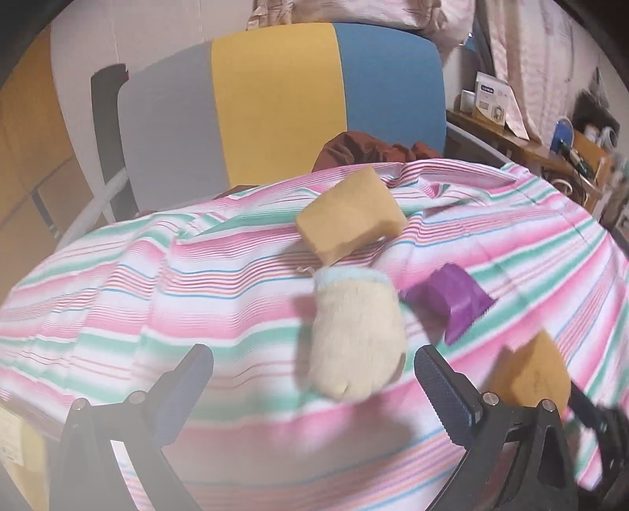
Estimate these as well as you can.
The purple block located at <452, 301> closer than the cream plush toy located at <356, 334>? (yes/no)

no

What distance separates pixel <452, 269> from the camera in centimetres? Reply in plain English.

The camera is 15.7 cm from pixel <452, 269>.

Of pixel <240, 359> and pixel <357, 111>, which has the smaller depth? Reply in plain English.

Looks like pixel <240, 359>.

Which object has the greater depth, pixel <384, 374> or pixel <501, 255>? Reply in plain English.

Pixel <501, 255>.

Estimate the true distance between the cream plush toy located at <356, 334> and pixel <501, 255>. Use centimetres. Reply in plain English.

Estimated: 21.5 cm.

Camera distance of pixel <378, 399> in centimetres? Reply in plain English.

The camera is 12.9 cm from pixel <378, 399>.

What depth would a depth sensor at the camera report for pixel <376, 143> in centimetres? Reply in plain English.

Roughly 43.4 cm from the viewpoint.

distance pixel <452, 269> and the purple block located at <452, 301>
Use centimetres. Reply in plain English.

Estimated: 2.7 cm.

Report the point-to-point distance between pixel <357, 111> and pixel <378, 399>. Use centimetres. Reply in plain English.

Around 73.7 cm.

